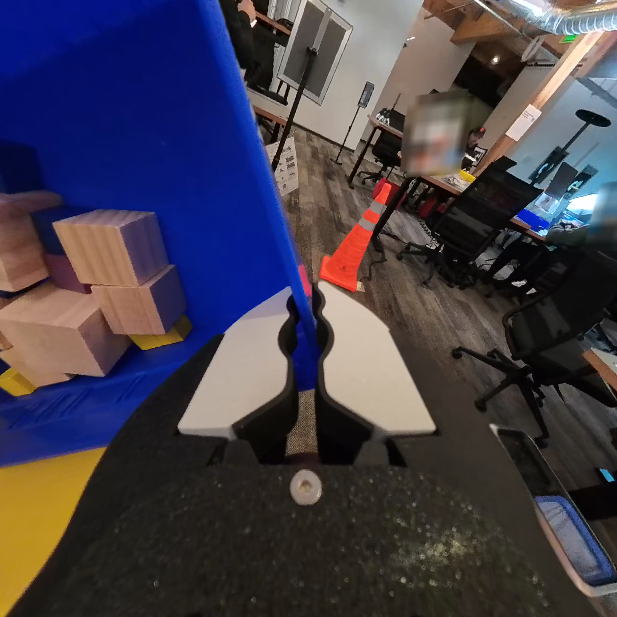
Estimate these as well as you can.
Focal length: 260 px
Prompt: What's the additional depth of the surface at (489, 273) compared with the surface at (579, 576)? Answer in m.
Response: around 2.48 meters

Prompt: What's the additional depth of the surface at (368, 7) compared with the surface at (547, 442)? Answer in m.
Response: around 3.09 meters

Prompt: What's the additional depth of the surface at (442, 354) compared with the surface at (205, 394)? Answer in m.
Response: around 1.72 meters

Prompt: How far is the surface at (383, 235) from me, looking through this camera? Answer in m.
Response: around 3.01 meters

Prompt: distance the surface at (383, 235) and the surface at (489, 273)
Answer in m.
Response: around 1.40 meters

